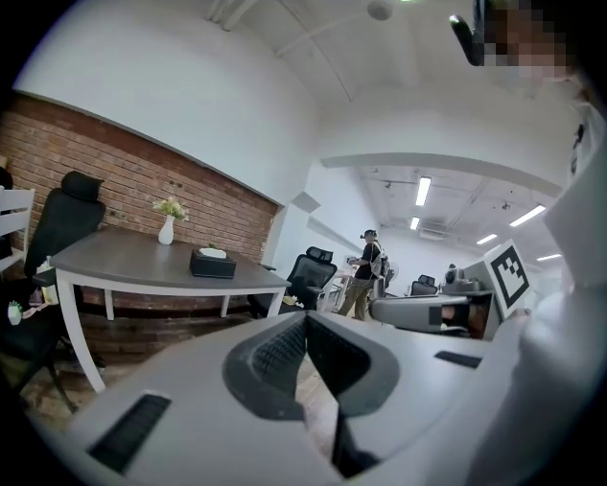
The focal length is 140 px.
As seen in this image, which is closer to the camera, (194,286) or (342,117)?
(194,286)

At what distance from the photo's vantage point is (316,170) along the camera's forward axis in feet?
5.39

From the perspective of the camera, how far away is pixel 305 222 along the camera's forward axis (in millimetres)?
1924

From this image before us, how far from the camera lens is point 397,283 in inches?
185.23

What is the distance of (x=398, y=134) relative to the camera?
3.628 ft

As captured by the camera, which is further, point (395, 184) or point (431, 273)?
point (431, 273)

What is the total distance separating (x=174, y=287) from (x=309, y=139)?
2074mm

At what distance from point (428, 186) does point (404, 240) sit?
3.18 m

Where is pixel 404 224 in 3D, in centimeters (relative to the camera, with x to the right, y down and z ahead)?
(381.8, -69.7, 483.2)

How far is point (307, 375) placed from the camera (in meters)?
0.94

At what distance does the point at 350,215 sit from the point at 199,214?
291.2 cm

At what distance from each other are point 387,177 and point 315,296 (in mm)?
3291

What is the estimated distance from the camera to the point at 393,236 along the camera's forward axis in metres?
5.14

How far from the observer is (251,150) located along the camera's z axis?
1177 millimetres

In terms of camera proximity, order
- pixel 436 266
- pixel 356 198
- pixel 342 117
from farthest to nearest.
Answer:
1. pixel 436 266
2. pixel 356 198
3. pixel 342 117

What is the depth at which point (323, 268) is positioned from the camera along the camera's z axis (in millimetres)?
1593

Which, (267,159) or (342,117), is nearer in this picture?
(267,159)

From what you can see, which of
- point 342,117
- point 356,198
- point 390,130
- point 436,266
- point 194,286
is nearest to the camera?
point 194,286

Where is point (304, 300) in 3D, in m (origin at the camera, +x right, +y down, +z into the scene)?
(0.010, 0.592, 1.424)

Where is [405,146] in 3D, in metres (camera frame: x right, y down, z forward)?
(0.968, -0.926, 1.060)

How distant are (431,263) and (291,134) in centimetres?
580.6

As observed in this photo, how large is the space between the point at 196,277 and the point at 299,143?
1.79 m

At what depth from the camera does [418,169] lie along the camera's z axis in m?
2.29
